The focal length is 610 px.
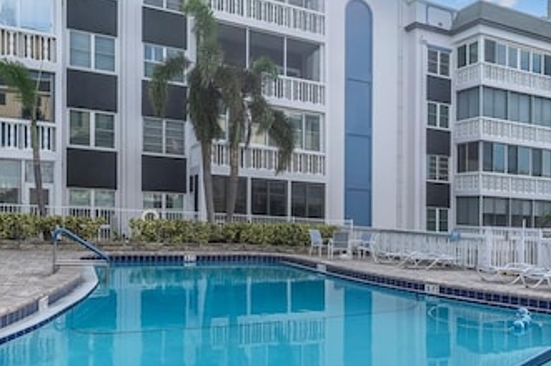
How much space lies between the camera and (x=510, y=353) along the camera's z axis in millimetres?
7225

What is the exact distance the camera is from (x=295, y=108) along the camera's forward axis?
22.0m

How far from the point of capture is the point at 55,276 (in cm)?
1144

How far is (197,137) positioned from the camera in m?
18.9

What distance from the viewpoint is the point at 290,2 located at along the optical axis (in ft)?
74.4

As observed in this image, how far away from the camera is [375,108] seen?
24.9 meters

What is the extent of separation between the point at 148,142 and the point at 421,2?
1391 centimetres

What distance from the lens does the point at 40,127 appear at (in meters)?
18.8

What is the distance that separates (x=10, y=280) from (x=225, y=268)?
22.4 ft

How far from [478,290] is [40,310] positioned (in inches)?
285

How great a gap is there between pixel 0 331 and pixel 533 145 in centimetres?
2498

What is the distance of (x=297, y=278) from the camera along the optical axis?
15071mm

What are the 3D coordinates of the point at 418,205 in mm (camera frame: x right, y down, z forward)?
(6146, 963, 25637)

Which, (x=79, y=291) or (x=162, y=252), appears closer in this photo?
(x=79, y=291)

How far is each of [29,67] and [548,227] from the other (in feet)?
72.9

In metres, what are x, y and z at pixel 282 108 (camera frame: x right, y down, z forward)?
(0.28, -2.61, 21.75)

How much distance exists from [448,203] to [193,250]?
1286cm

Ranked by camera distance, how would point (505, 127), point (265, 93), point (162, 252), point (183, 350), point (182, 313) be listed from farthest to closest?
point (505, 127) → point (265, 93) → point (162, 252) → point (182, 313) → point (183, 350)

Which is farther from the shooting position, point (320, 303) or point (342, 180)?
point (342, 180)

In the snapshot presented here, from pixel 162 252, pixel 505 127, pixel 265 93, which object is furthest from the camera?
pixel 505 127

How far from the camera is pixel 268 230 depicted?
19770 millimetres

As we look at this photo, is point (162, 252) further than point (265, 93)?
No

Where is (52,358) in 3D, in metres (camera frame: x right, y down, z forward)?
(-2.47, 1.96, 6.98)
